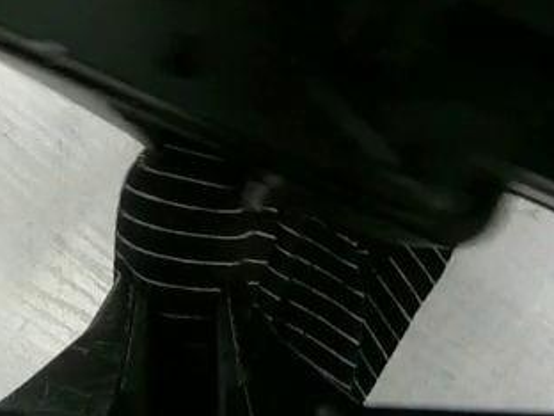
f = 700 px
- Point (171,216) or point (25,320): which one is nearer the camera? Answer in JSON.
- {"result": "point (171,216)"}
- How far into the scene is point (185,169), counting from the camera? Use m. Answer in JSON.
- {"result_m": 0.138}
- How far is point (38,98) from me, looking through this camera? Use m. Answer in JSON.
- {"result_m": 0.175}
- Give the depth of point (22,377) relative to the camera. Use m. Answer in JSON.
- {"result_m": 0.179}
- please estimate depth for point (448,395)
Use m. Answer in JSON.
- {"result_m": 0.181}
